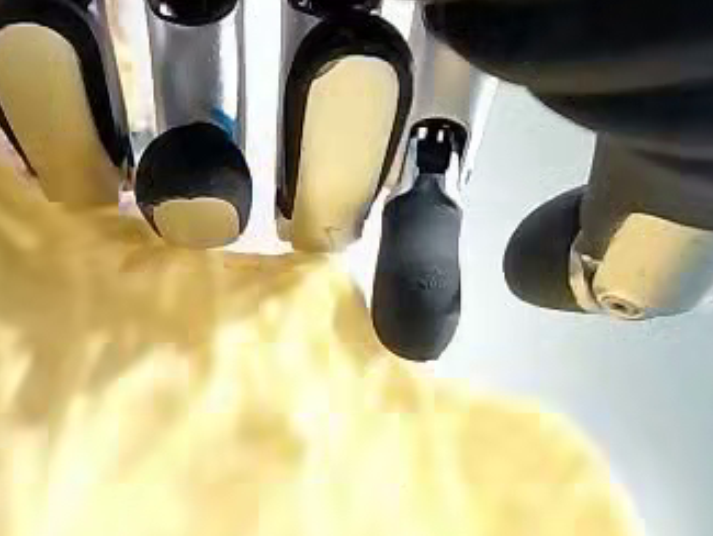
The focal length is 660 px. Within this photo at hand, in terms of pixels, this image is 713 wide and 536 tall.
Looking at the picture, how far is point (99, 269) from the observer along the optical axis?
5.44 inches

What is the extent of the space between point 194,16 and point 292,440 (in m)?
0.091

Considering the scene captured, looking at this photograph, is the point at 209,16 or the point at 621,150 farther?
the point at 209,16

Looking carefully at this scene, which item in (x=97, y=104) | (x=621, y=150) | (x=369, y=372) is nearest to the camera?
(x=621, y=150)

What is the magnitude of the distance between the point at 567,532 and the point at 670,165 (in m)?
0.126

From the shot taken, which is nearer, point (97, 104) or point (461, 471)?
point (97, 104)

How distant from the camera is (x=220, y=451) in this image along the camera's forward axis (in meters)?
0.133

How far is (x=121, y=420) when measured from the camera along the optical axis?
122mm

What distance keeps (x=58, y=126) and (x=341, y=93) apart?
5.4 centimetres

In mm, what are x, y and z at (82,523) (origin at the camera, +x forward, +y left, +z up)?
(110, 49, -46)

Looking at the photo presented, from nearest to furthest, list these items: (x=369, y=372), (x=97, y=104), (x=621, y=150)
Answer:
(x=621, y=150), (x=97, y=104), (x=369, y=372)

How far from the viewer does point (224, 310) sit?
15.0 cm

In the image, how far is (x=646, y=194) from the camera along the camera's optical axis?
0.266 feet

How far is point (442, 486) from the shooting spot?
16.9 centimetres

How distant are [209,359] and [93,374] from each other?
0.99 inches

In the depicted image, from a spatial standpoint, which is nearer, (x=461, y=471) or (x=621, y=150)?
(x=621, y=150)

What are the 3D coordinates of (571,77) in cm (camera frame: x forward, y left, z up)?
(6.7, -2.0, 1.7)

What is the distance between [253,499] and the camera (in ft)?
0.446

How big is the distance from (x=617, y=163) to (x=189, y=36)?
0.087 meters

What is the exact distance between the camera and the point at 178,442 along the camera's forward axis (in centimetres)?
12.7

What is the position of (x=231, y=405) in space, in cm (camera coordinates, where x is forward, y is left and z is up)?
(13.7, 2.7, -2.9)

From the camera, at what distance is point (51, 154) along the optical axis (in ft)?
0.418

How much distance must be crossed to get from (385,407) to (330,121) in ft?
0.258
